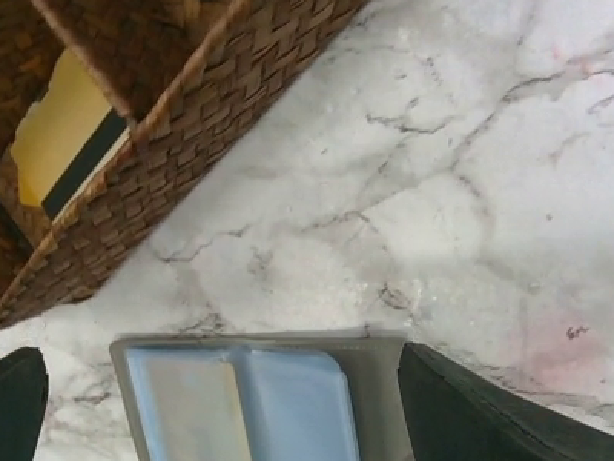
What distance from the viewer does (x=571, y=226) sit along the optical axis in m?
0.225

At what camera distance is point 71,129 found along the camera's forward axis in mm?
291

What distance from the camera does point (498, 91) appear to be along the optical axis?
22.5 cm

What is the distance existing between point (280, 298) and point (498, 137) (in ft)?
0.374

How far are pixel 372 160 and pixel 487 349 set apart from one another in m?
0.088

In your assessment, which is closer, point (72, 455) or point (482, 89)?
point (482, 89)

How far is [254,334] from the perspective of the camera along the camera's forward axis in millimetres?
286

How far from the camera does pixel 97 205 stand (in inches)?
8.60

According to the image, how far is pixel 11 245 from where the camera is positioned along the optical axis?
0.314 m

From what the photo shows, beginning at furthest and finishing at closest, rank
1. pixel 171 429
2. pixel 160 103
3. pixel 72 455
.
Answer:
pixel 72 455 → pixel 171 429 → pixel 160 103

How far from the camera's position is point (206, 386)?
288mm

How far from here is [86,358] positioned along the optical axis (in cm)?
33.3

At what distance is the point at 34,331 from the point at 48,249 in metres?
0.150

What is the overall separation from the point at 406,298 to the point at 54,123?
191mm

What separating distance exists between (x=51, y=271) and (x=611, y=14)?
8.76 inches

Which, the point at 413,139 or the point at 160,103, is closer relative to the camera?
the point at 160,103

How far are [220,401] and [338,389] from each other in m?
0.073

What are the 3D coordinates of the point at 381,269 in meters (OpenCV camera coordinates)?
(0.030, 0.017, 0.255)

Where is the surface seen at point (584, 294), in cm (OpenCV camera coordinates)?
(10.0, 2.4, 22.8)

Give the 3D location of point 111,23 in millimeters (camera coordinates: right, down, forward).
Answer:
(-72, -75, 220)

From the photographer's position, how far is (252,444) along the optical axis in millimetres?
286

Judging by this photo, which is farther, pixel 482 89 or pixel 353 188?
pixel 353 188

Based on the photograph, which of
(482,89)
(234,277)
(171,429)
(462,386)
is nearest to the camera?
(462,386)
